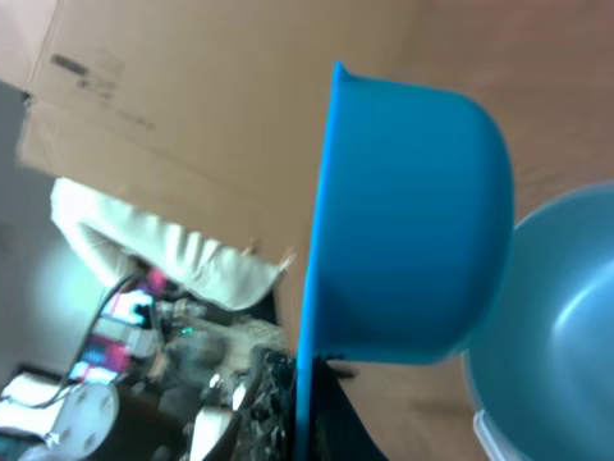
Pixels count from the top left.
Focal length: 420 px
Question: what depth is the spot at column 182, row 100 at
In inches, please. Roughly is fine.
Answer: 35

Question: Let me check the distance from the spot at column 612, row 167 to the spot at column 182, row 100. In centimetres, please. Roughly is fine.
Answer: 78

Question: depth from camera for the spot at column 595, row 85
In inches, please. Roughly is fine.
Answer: 16

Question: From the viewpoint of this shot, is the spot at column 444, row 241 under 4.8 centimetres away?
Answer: no

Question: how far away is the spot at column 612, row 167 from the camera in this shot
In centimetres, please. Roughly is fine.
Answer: 36

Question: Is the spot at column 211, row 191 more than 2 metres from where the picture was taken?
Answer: no

